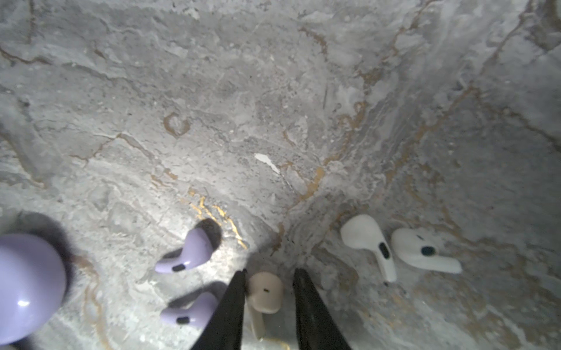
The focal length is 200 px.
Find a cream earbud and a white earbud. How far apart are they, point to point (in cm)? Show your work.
Cream earbud: pixel (263, 285), depth ≈ 9.1 cm
White earbud: pixel (415, 250), depth ≈ 7.8 cm
Difference in the image plane ≈ 6.4 cm
Depth difference = 9.1 - 7.8 = 1.3 cm
Total distance = √(difference in the image plane² + depth difference²) = √(6.4² + 1.3²) = 6.5 cm
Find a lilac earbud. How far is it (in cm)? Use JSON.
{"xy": [197, 249], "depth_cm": 9.1}
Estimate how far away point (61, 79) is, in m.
0.109
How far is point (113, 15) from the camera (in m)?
0.105
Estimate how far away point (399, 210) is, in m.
0.093
